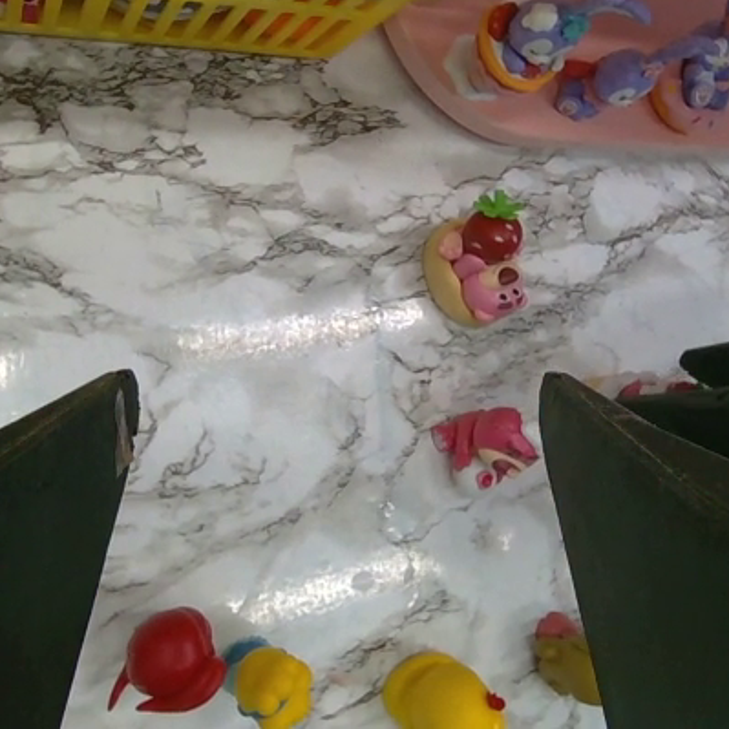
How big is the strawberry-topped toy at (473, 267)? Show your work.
Physical size ≈ 6.1 cm
Edges: (471, 214), (477, 325)
Apparent size = √((477 − 471)² + (325 − 214)²) = 111 px
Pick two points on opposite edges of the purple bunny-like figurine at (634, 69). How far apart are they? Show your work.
Physical size ≈ 2.8 cm
Edges: (629, 47), (642, 97)
Apparent size = √((642 − 629)² + (97 − 47)²) = 52 px
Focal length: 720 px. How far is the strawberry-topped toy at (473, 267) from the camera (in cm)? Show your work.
Depth = focal length × physical size ÷ apparent size = 720 × 6.1 ÷ 111 = 39.6 cm
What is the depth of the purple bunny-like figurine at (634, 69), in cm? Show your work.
Depth = focal length × physical size ÷ apparent size = 720 × 2.8 ÷ 52 = 38.8 cm
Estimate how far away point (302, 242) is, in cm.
37.6
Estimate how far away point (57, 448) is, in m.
0.11
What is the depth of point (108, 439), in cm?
13.4
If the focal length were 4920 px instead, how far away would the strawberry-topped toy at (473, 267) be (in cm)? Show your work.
Depth = focal length × physical size ÷ apparent size = 4920 × 6.1 ÷ 111 = 270.4 cm
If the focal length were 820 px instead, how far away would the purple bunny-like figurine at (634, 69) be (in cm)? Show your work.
Depth = focal length × physical size ÷ apparent size = 820 × 2.8 ÷ 52 = 44.2 cm
